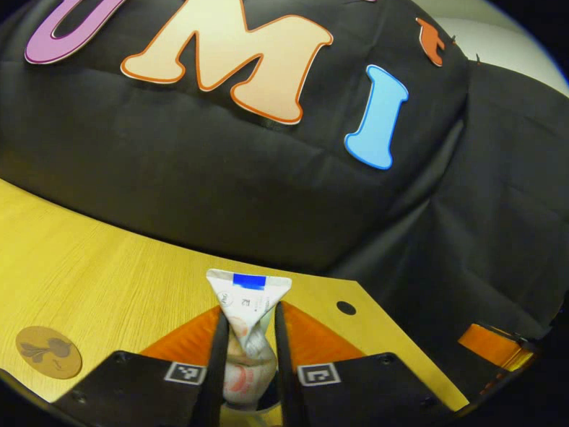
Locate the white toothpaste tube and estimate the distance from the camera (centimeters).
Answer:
(248,297), 12.7 centimeters

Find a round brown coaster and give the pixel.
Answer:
(48, 352)

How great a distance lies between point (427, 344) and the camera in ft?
1.654

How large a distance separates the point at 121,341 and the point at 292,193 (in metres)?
0.424

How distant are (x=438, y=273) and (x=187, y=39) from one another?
0.920 meters

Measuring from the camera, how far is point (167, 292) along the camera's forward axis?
0.300m

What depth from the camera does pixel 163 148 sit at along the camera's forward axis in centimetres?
35.7

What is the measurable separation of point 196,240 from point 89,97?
40.7 centimetres

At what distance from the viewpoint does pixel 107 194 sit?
0.354 m

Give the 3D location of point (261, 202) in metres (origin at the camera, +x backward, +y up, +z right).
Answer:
(-0.470, 0.025, -0.046)

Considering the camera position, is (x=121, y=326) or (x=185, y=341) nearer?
(x=185, y=341)

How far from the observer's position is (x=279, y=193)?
0.474 m

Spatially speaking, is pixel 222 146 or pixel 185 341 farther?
pixel 222 146

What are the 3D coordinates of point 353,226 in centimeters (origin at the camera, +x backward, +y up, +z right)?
(-57.3, -3.8, 17.7)

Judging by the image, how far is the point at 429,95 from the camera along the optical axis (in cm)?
48.7

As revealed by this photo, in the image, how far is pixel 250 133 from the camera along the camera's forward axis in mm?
399

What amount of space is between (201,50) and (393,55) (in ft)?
1.512

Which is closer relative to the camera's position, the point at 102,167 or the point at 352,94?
the point at 102,167

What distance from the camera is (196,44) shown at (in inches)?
11.14
